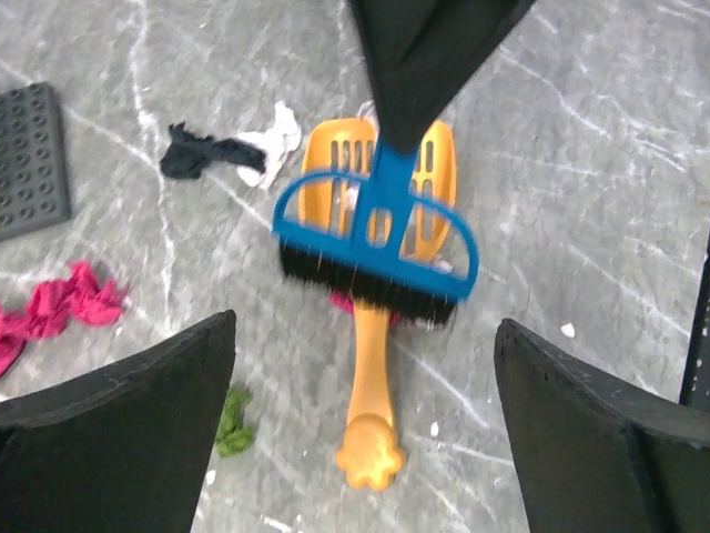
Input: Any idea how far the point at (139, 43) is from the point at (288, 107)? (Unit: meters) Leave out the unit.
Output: 0.160
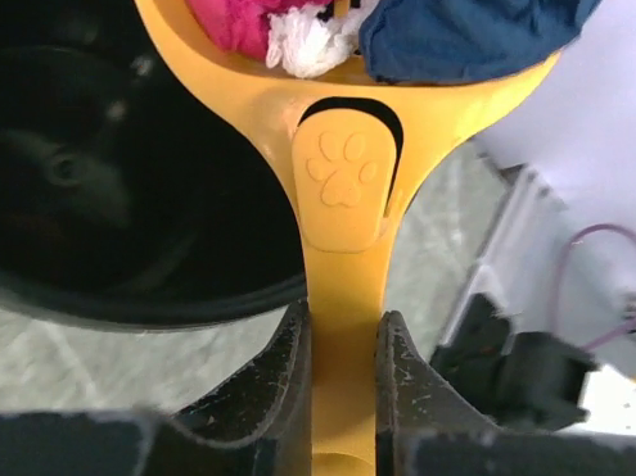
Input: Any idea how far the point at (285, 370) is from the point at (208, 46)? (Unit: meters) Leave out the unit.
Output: 0.075
